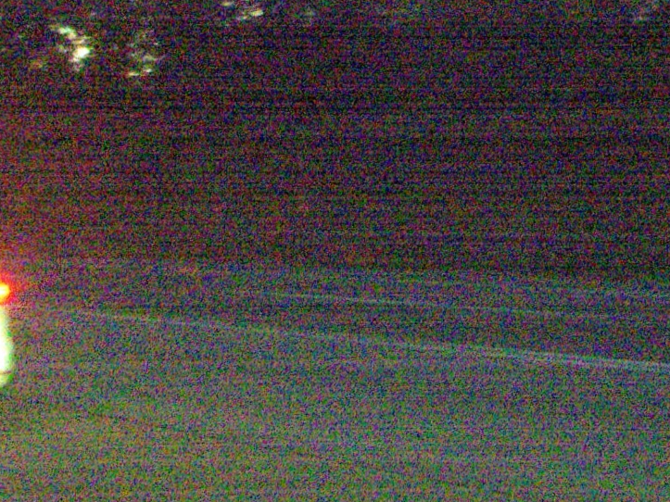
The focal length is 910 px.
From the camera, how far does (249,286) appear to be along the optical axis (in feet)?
55.3

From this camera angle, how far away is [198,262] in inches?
945

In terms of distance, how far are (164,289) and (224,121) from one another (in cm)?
2904

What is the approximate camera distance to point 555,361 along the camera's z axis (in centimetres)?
857

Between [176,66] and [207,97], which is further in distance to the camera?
[176,66]

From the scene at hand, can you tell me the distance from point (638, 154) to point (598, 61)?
987 cm

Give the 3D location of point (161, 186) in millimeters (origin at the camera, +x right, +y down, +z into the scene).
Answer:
(-6452, -2375, 35176)

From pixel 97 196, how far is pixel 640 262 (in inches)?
933

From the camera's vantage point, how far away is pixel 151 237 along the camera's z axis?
29.7 metres

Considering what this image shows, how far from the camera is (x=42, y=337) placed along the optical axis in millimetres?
5314

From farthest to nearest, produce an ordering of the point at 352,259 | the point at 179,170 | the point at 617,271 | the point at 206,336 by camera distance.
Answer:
the point at 179,170, the point at 352,259, the point at 617,271, the point at 206,336

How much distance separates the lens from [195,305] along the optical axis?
1381cm

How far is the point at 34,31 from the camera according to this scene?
166ft

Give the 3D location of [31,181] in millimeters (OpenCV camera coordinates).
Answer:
(-12556, -2860, 39438)

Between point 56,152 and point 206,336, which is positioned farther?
point 56,152

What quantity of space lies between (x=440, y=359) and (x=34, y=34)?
1835 inches

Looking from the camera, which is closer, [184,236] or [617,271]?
[617,271]

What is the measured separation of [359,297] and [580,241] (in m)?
7.44

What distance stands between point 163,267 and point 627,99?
59.0ft

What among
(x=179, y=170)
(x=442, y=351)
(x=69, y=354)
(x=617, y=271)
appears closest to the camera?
(x=69, y=354)

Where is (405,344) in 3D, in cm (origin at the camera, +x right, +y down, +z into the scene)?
(77, 96, 989)

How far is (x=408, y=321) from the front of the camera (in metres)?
11.7

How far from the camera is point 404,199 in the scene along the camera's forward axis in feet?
90.6
